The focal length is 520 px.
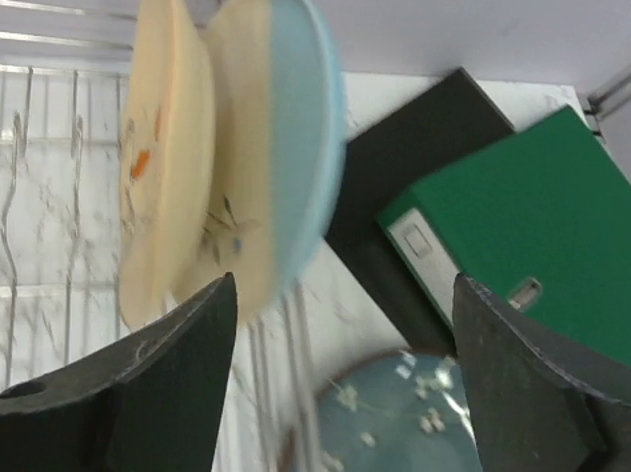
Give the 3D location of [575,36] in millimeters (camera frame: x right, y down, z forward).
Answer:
(269, -206, 513)

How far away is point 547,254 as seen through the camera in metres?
0.42

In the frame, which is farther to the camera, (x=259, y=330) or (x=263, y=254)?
(x=259, y=330)

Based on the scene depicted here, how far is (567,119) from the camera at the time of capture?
54.0cm

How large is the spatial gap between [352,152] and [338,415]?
0.736 ft

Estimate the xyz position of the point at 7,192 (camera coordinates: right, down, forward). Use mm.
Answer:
(-222, -32, 388)

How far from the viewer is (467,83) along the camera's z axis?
0.53 metres

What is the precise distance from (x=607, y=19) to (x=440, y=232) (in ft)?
1.01

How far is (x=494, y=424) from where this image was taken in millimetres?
109

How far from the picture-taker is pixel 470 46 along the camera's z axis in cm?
50.3

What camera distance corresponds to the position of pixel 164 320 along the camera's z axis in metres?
0.11

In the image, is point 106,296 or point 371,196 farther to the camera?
point 371,196

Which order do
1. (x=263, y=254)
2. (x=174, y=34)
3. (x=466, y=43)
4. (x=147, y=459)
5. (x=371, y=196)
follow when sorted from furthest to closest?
(x=466, y=43), (x=371, y=196), (x=263, y=254), (x=174, y=34), (x=147, y=459)

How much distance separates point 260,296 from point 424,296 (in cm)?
20.9

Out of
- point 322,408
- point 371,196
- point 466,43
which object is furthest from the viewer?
point 466,43

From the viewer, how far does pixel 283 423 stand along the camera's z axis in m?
0.39

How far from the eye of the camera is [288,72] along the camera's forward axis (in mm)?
278

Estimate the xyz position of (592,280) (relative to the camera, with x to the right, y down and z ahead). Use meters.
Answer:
(0.240, 0.039, 0.435)

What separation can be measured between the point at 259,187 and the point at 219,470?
203mm

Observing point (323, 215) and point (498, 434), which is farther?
point (323, 215)

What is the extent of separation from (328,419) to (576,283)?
0.23 metres

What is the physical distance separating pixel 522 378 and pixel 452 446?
34.8 centimetres

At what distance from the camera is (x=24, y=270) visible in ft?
1.23
